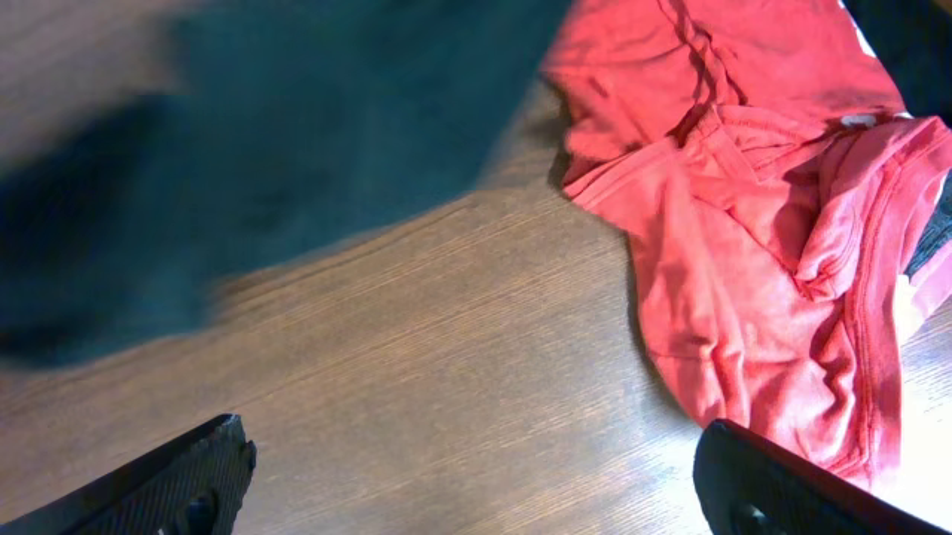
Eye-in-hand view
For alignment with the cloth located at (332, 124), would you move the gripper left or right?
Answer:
Left
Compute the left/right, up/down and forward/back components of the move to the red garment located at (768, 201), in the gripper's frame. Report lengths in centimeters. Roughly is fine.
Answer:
Right by 21 centimeters / down by 3 centimeters / forward by 26 centimeters
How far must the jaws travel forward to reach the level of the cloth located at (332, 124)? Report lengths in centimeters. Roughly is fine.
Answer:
About 34 centimeters
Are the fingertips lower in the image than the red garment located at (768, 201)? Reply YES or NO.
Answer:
YES
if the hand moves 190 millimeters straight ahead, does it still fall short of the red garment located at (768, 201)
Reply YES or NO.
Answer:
YES
